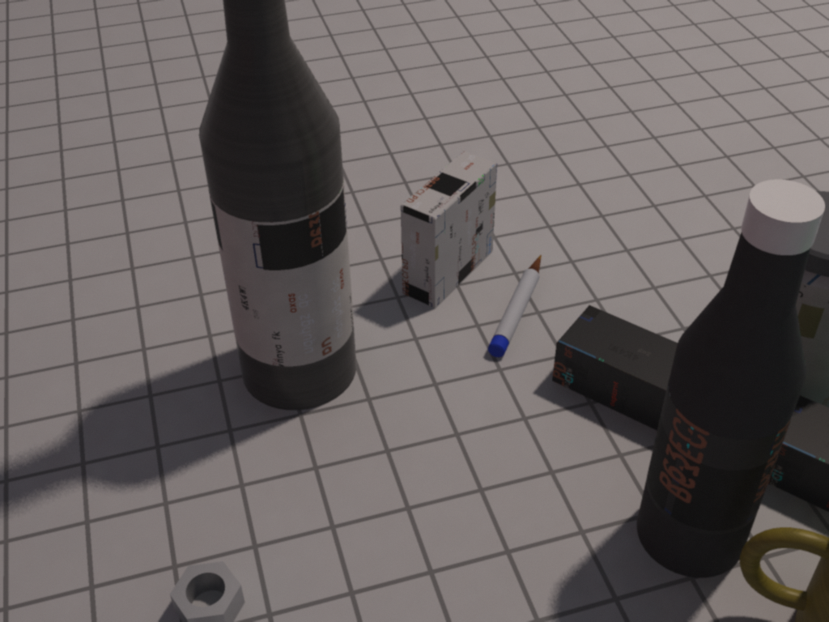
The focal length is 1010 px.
[request] Tell me the distance from the viewpoint to the spot at pixel 778,284.
(A) 5 centimeters
(B) 43 centimeters
(C) 10 centimeters
(D) 21 centimeters
[reply] (B) 43 centimeters
[request] Tell me the distance from the viewpoint to the bottle at 732,392.
(A) 46 centimeters
(B) 11 centimeters
(C) 23 centimeters
(D) 91 centimeters
[reply] (A) 46 centimeters
[request] Tell me the distance from the viewpoint to the box at 448,227.
(A) 133 centimeters
(B) 68 centimeters
[reply] (B) 68 centimeters
[request] Tell me the distance from the viewpoint to the nut at 205,582.
(A) 114 centimeters
(B) 54 centimeters
[reply] (B) 54 centimeters
[request] Tell me the distance from the viewpoint to the marker at 515,310.
(A) 144 centimeters
(B) 69 centimeters
[reply] (B) 69 centimeters
[request] Tell me the distance from the viewpoint to the spot at pixel 443,200.
(A) 141 centimeters
(B) 32 centimeters
(C) 68 centimeters
[reply] (C) 68 centimeters
